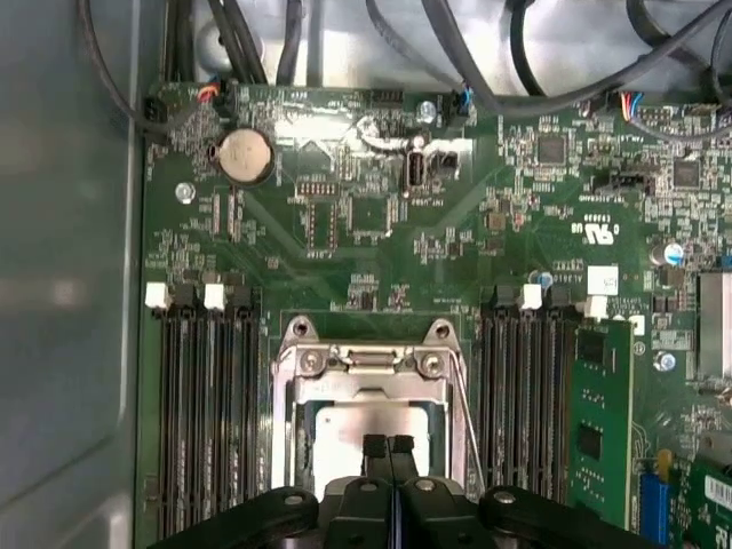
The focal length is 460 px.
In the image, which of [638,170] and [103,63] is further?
[638,170]

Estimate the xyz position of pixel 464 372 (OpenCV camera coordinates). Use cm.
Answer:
(4.0, 3.6, 17.9)

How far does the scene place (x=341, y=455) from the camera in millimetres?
170

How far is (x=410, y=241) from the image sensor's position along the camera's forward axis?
0.18m

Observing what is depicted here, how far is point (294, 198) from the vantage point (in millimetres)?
179

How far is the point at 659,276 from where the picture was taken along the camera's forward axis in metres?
0.18

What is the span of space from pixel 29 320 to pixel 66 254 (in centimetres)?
2.4

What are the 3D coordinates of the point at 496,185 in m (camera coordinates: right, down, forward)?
(0.054, -0.038, 0.183)

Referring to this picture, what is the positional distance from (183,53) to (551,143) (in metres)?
0.16

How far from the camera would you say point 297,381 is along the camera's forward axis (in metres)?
0.17

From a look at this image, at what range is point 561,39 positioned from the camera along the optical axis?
0.651ft

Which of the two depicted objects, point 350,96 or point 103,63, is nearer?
point 103,63

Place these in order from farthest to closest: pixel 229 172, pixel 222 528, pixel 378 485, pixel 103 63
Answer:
pixel 229 172
pixel 103 63
pixel 378 485
pixel 222 528

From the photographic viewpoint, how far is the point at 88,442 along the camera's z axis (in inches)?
5.77

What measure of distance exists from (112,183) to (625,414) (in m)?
0.19

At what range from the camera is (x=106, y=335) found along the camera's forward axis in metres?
0.16

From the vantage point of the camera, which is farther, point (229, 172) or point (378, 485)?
point (229, 172)

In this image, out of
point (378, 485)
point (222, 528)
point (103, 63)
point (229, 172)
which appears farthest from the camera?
point (229, 172)

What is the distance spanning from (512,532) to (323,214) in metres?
0.12

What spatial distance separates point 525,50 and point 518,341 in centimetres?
12.6

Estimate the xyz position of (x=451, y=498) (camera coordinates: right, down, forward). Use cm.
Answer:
(2.1, 5.2, 10.7)

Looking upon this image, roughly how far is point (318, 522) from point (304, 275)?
0.311 feet

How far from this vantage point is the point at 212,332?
0.17 m
